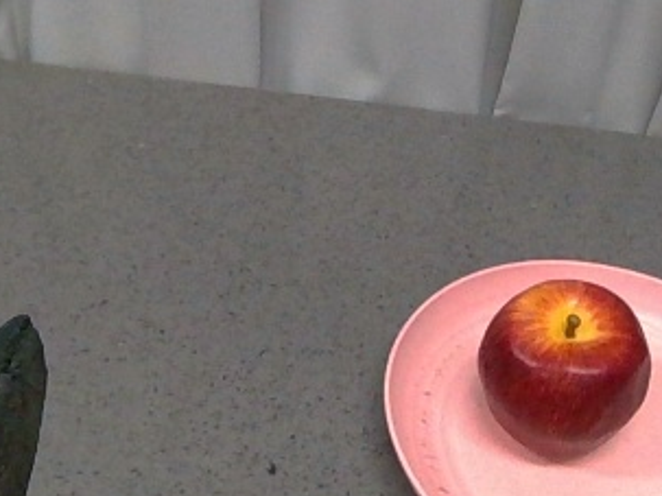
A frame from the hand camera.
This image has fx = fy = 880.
Query: What distance is there between the spot at pixel (584,390) and the spot at pixel (658,422) in inches? Answer in JSON.
Result: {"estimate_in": 3.5}
Query: What's the z-distance of the spot at pixel (431,147) from the camera in inches? Answer in JSON.
Result: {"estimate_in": 27.1}
Query: Would you say the spot at pixel (584,390) is behind the spot at pixel (658,130), depth-wise, from the camera's view? Answer in JSON.
Result: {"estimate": false}
Query: What is the depth value of the spot at pixel (632,470) in inches? Answer in JSON.
Result: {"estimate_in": 17.2}
Query: Does the camera see the spot at pixel (658,422) from a shorter distance than the spot at pixel (580,71)? Answer in JSON.
Result: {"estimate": true}
Query: what depth is the spot at pixel (302,306) at
Measure in inches. Answer in JSON.
Result: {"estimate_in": 20.9}
Query: How far is the spot at pixel (632,470) located from the spot at pixel (302,306) in inches? Answer in JSON.
Result: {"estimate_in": 8.0}
